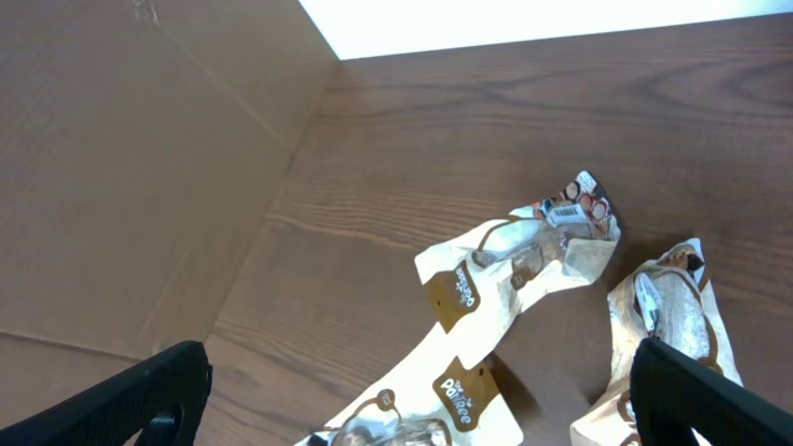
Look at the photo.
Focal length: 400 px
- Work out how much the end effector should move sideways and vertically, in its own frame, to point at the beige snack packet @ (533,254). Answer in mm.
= 138 right, 139 down
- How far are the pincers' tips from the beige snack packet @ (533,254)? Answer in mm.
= 348
